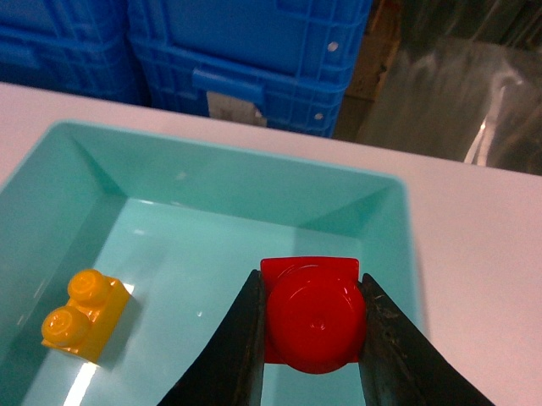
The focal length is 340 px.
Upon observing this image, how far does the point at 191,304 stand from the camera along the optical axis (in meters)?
0.316

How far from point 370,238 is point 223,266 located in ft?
0.485

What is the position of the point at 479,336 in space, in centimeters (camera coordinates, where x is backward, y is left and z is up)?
(-33.0, -19.9, -12.1)

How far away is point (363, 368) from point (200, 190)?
280 millimetres

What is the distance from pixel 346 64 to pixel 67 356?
42.8 centimetres

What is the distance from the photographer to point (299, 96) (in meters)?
0.469

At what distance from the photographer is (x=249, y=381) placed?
72 mm

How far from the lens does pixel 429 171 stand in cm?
44.5

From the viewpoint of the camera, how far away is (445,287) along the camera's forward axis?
0.354m

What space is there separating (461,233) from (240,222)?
0.256m

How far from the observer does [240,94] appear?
476 mm

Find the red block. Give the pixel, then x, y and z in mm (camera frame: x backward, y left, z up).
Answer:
(313,317), at (-83, -9, -26)

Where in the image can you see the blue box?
[255,181]

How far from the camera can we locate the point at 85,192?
1.118ft

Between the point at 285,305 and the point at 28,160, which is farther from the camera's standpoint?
the point at 28,160

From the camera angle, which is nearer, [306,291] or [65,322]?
[306,291]

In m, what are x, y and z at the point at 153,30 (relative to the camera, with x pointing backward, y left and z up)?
(-0.455, 0.163, 0.244)

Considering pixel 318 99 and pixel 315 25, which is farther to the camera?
pixel 318 99

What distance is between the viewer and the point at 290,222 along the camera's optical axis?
362mm
